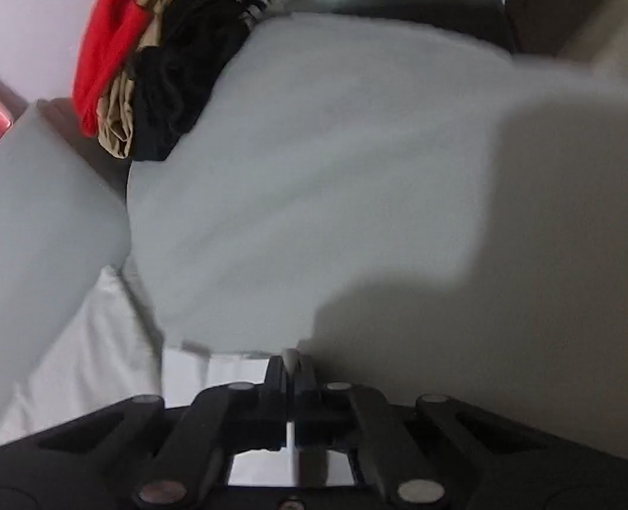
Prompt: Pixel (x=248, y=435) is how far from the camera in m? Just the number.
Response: 0.092

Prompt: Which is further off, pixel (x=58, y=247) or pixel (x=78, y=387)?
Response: pixel (x=58, y=247)

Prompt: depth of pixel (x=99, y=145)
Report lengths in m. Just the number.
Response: 0.527

